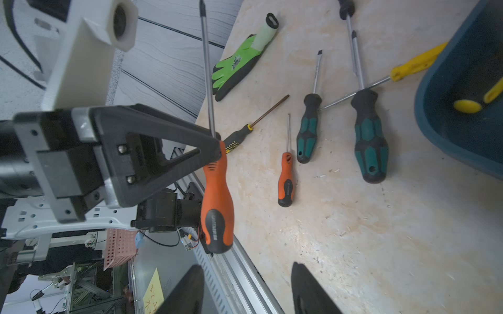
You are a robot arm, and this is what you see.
Q1. In the camera frame, which vertical direction should the end effector take to move away from the yellow-ended handle located at (x=421, y=62): up or down?
A: down
B: up
A1. A

Q2. Which sideways direction should the gripper take to line up with the orange screwdriver located at (x=217, y=207)?
A: left
B: right
A2. A

Q3. Horizontal position check: is the orange screwdriver located at (x=217, y=207) right or left of the yellow-ended handle located at (x=421, y=62) in the image?
A: left
B: right
A3. A

Q4. For moving the yellow-ended handle located at (x=421, y=62) to the orange screwdriver located at (x=217, y=207), state the direction in the image: up or down.
A: down
B: up
A4. A

